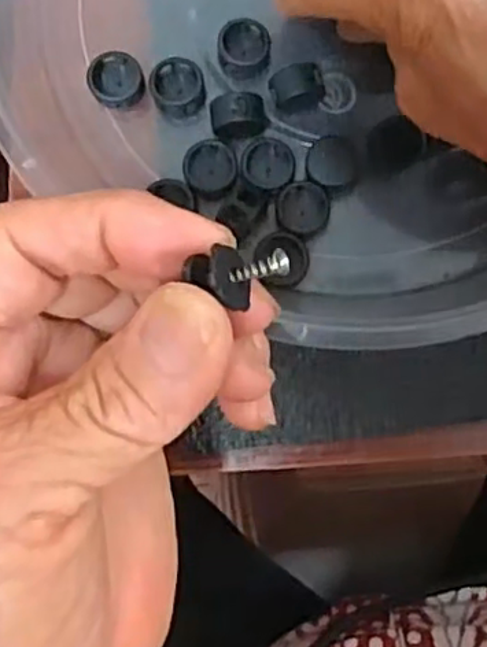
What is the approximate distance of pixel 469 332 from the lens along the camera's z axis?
22.0 cm

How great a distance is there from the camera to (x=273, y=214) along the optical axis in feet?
0.808

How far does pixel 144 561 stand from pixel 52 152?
0.130 m

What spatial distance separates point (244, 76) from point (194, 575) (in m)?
0.273

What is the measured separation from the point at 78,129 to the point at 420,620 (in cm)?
24.0

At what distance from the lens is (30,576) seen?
0.496ft

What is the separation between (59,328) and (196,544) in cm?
27.1

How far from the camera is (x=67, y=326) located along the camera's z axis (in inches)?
7.30

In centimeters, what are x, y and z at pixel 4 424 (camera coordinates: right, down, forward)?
(-4.4, 1.8, 15.5)

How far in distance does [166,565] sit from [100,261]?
0.079 m

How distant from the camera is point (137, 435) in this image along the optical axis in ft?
0.507

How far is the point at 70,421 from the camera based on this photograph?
15.3cm

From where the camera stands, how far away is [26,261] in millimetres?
159

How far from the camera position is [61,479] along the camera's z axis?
151 millimetres

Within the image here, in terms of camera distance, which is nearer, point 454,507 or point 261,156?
point 261,156

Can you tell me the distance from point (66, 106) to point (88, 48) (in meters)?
0.021

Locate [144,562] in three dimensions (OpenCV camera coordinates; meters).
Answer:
(-0.021, 0.052, 0.188)

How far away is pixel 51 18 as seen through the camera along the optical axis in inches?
9.93

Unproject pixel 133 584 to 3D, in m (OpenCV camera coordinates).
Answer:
(-0.023, 0.056, 0.184)
